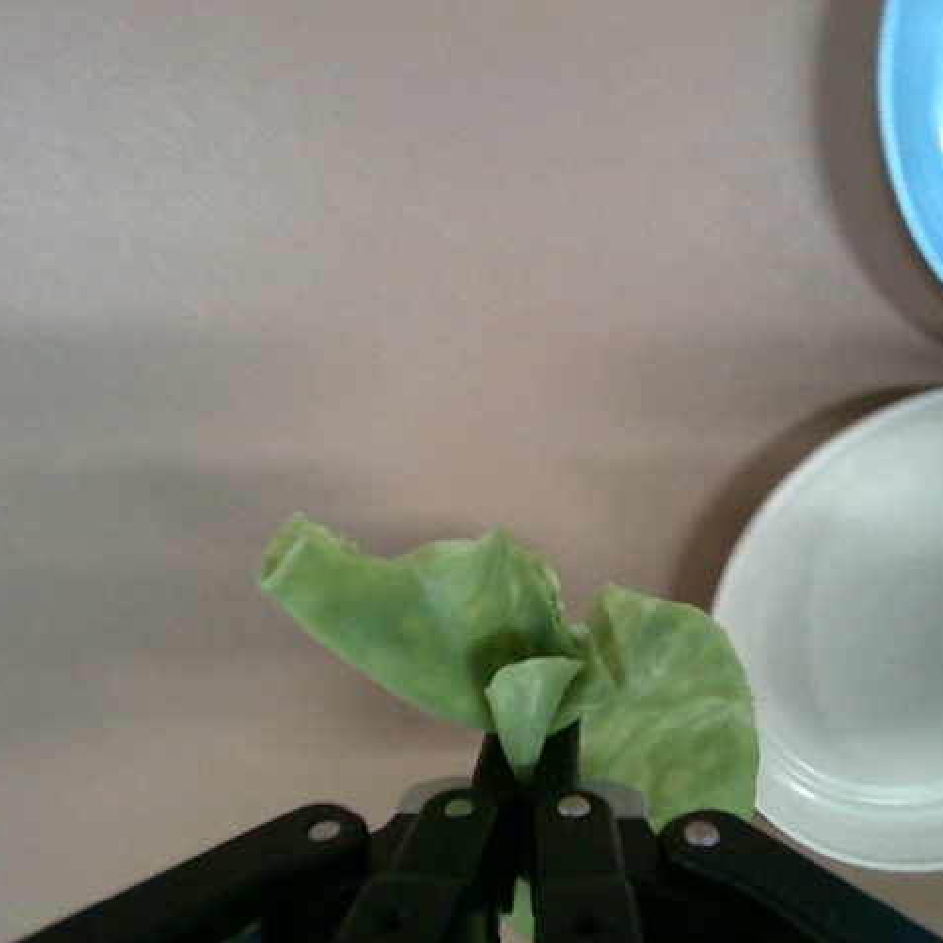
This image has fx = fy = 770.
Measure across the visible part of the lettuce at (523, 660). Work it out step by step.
Actual size ~ 10.2 cm
Edges: (263, 557), (755, 752)
Size in the image = sqrt((755 - 263)**2 + (752 - 557)**2) = 529 px
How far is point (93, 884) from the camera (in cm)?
30.0
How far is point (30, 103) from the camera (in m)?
0.229
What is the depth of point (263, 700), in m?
0.287
